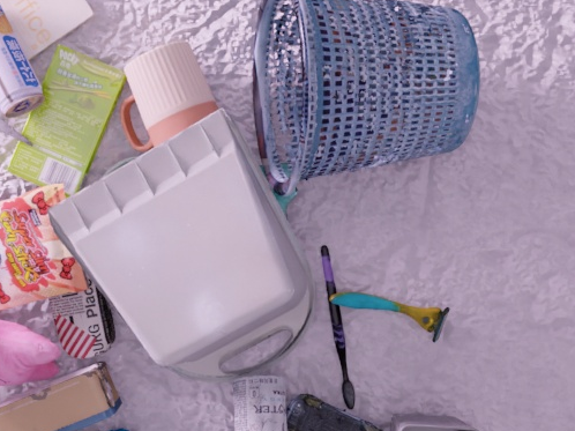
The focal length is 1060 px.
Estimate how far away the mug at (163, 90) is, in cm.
116.8
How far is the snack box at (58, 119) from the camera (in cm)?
119.5
